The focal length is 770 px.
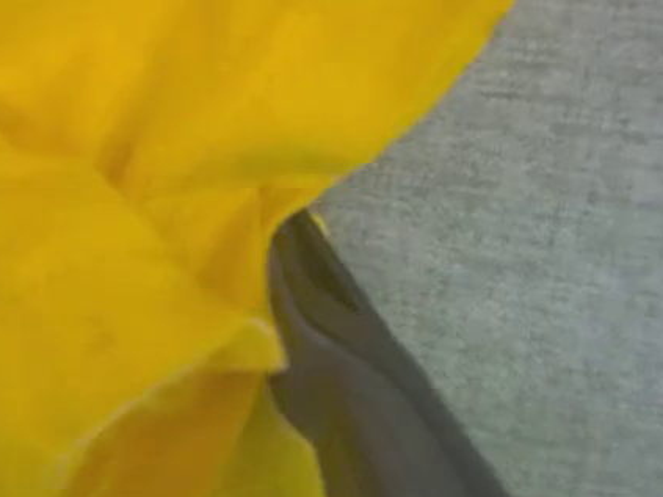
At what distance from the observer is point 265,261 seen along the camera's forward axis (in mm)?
91

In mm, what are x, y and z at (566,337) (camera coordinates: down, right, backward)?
(10, 27, -111)

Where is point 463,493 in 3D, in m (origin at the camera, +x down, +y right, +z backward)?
(0.020, 0.010, -0.074)

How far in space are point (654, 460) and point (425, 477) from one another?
0.173 feet

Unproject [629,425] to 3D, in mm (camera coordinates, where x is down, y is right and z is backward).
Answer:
(21, 35, -115)

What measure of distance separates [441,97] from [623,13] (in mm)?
22

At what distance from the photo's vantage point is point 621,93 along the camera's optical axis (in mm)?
102

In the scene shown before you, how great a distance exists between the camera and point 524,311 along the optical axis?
4.29 inches

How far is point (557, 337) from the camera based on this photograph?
11.0 centimetres

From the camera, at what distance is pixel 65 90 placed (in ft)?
0.289

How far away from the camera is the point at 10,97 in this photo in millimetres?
87

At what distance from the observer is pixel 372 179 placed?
101 mm

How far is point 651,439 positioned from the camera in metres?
0.116

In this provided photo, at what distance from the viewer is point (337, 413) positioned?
81 mm

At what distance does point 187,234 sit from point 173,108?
0.015 metres
